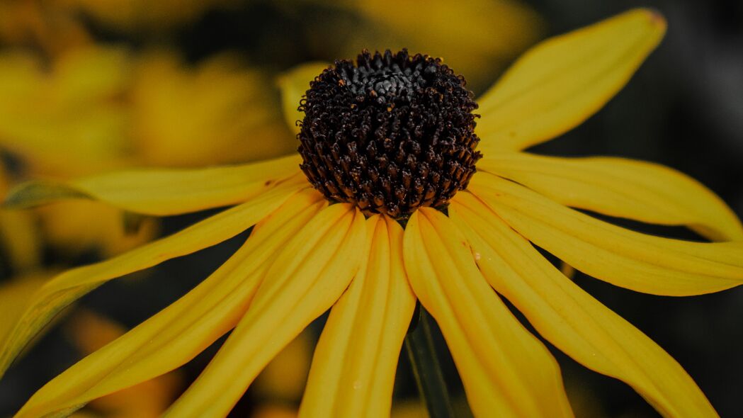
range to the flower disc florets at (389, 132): 11 centimeters
